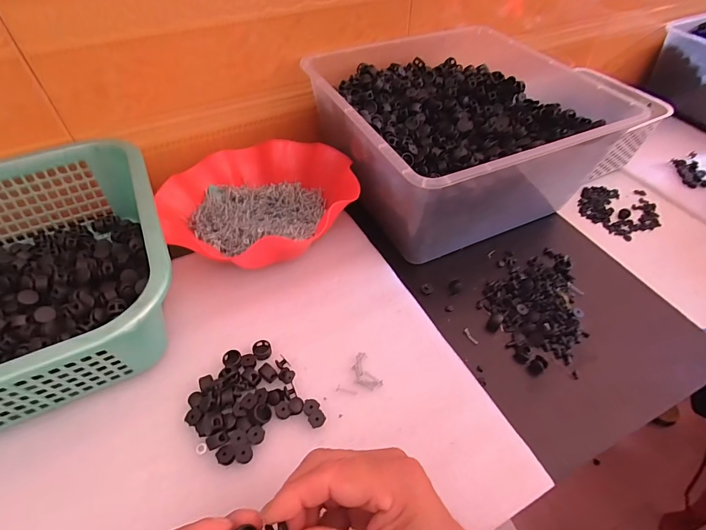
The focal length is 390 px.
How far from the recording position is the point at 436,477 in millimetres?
300

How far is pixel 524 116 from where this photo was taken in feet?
1.680

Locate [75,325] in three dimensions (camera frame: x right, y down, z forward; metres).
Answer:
(-0.253, 0.055, 0.352)

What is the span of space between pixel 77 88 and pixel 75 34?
0.178 ft

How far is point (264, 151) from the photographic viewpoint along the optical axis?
523mm

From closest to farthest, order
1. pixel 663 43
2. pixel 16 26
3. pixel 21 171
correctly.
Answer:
pixel 16 26 → pixel 21 171 → pixel 663 43

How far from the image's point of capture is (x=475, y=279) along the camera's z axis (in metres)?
0.444

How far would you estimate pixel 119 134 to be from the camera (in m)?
0.468

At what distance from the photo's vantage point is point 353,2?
0.496 meters

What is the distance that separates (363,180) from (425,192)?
125mm

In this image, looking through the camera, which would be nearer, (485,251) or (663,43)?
(485,251)

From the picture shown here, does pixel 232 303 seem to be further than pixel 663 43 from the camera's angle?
No

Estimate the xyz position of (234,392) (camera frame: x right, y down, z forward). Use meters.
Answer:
(-0.103, 0.111, 0.336)

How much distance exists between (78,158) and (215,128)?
163 mm

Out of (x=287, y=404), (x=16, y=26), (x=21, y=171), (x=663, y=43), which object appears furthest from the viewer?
(x=663, y=43)

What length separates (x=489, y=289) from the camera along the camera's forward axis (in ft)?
1.410

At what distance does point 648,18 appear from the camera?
81.6 centimetres

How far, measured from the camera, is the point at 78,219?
1.560 ft

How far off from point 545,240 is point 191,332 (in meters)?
0.434

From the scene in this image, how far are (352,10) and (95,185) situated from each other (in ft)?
1.285

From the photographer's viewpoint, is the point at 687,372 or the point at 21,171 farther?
the point at 21,171

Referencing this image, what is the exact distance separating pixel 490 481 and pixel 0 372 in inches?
13.92

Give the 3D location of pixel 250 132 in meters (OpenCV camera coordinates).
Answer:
(-0.146, -0.188, 0.548)
